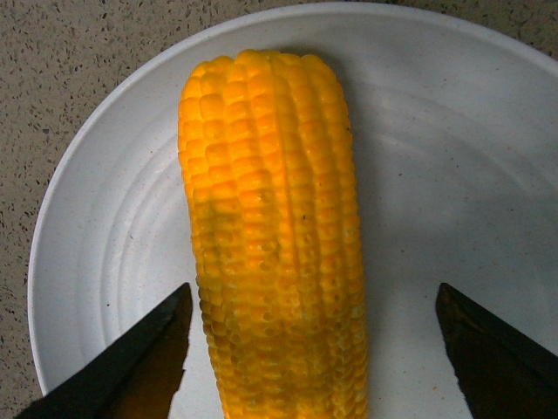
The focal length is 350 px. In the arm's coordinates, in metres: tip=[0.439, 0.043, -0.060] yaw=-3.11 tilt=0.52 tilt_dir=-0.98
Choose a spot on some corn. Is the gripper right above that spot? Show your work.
Corn: pixel (266, 140)
Going straight down, the gripper lands at: (306, 291)
Gap right in the image ~ -0.007 m
Gap up in the image ~ 0.041 m
Image right, in the arm's axes = (cos(yaw), sin(yaw)) = (cos(-3.11), sin(-3.11)) = (-1.000, -0.032)
Image up, in the arm's axes = (-sin(yaw), cos(yaw)) = (0.032, -1.000)
Move = gap right * image right + gap up * image up = -0.007 * (-1.000, -0.032) + 0.041 * (0.032, -1.000) = (0.008, -0.041) m
Goal = tip + move = (0.439, 0.043) + (0.008, -0.041) = (0.447, 0.002) m
Distance to move = sqrt(0.008**2 + (-0.041)**2) = 0.042 m
Lined up (within 0.02 m)? 0.042 >= 0.02, so no
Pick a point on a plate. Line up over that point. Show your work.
Plate: pixel (452, 100)
Going straight down, the gripper lands at: (306, 291)
Gap right in the image ~ 0.039 m
Gap up in the image ~ 0.057 m
Image right, in the arm's axes = (cos(yaw), sin(yaw)) = (cos(-3.11), sin(-3.11)) = (-1.000, -0.032)
Image up, in the arm's axes = (-sin(yaw), cos(yaw)) = (0.032, -1.000)
Move = gap right * image right + gap up * image up = 0.039 * (-1.000, -0.032) + 0.057 * (0.032, -1.000) = (-0.037, -0.058) m
Goal = tip + move = (0.439, 0.043) + (-0.037, -0.058) = (0.402, -0.015) m
Distance to move = sqrt((-0.037)**2 + (-0.058)**2) = 0.069 m
Already lined up (within 0.02 m)? 0.069 >= 0.02, so no
